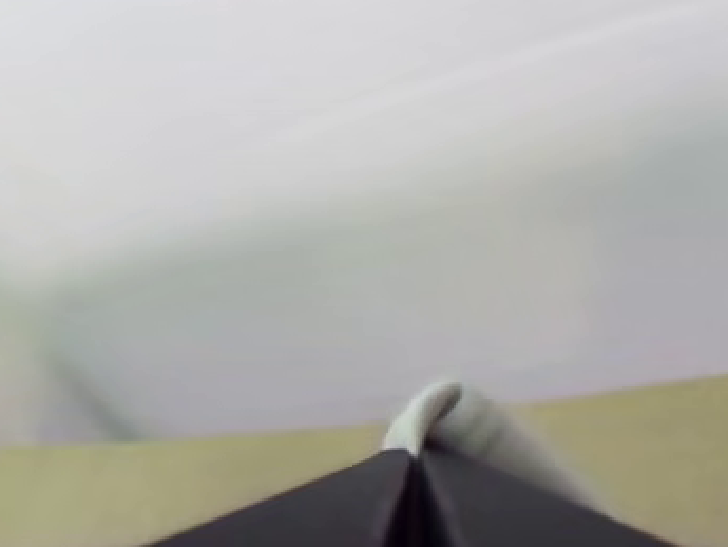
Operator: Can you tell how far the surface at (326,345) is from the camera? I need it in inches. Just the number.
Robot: 25.5
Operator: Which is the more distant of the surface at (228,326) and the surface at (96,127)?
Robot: surface at (228,326)
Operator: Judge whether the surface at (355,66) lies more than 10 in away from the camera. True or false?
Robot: true
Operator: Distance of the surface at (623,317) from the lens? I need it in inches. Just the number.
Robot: 21.3
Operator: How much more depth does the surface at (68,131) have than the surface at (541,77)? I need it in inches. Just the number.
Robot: 5.1
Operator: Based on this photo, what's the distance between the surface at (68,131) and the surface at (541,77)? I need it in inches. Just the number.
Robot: 15.2
